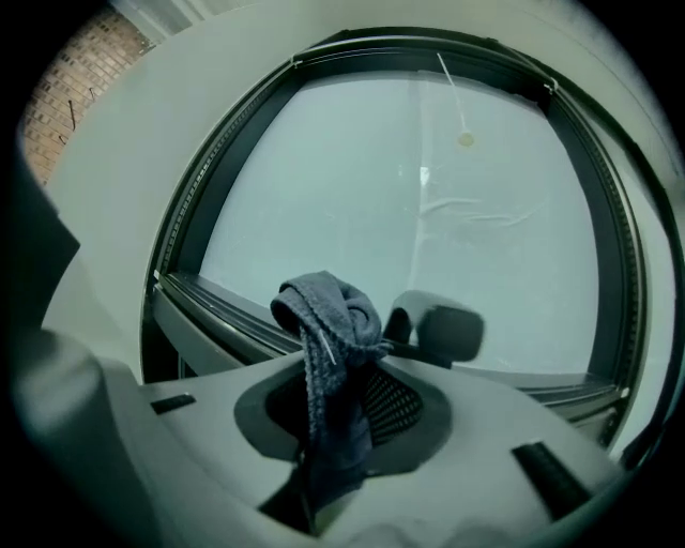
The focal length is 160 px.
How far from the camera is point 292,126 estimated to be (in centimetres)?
30.2

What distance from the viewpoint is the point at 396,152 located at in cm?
21.9

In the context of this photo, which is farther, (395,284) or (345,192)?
(345,192)

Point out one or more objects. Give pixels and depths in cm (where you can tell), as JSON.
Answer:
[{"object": "cloth", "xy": [328, 320], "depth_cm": 8.5}, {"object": "handle", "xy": [443, 332]}]

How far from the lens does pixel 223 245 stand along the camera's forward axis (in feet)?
0.909

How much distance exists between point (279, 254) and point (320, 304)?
0.171 meters

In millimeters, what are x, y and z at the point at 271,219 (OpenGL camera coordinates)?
(-122, 88, -253)

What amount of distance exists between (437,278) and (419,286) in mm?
24

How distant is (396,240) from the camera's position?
196mm

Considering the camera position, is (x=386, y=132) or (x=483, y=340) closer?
(x=483, y=340)

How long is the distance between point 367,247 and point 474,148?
0.262 m

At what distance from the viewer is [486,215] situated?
0.170 meters

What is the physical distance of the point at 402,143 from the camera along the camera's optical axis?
0.219 meters

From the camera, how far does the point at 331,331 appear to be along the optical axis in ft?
0.267

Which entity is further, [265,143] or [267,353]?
[265,143]

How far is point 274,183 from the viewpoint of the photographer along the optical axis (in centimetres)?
27.0

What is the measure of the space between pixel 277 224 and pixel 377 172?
0.578ft

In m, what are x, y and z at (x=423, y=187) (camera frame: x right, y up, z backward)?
(0.112, 0.118, -0.198)
